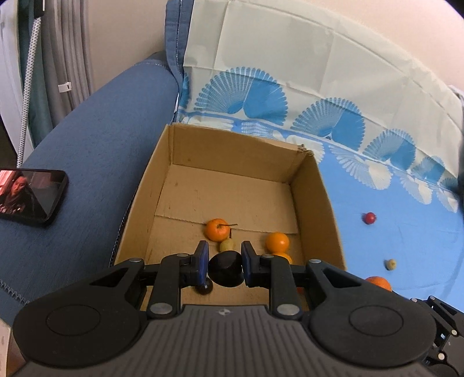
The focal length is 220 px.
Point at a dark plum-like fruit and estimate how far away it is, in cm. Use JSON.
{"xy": [226, 268], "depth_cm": 12.6}
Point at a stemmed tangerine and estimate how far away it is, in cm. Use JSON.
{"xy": [217, 230], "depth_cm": 34.1}
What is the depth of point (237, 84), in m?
0.554
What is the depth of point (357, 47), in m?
0.442
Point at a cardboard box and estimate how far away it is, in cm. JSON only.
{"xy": [316, 203], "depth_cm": 35.4}
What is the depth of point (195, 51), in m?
0.501
